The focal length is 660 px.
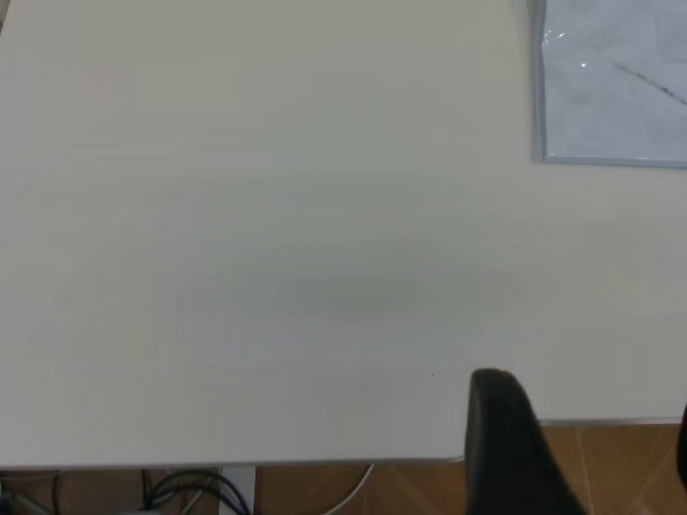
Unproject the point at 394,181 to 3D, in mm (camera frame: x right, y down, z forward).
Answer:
(36, -69, 539)

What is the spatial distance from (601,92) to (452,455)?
0.342 meters

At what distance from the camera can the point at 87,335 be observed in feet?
1.576

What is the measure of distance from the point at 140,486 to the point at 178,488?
7.1 centimetres

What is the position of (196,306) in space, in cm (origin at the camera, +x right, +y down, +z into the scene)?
(-11.5, 3.1, 49.1)

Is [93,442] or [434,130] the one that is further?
[434,130]

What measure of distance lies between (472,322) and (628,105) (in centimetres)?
24.6

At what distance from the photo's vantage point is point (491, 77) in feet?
1.915

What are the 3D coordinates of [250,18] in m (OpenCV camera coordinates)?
(-0.092, -0.227, 0.609)

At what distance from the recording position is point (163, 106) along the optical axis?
56.8 cm

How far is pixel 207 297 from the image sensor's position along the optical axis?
0.494 metres

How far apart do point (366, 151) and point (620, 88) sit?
0.230 m

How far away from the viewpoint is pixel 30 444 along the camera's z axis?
44.6cm

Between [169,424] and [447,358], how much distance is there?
0.199 metres

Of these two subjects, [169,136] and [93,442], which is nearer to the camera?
[93,442]

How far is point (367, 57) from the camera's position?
0.592 m

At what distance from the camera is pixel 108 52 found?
1.945 ft

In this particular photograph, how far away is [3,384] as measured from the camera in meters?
0.464

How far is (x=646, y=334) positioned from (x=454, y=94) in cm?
25.3

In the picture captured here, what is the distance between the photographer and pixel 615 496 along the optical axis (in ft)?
4.033
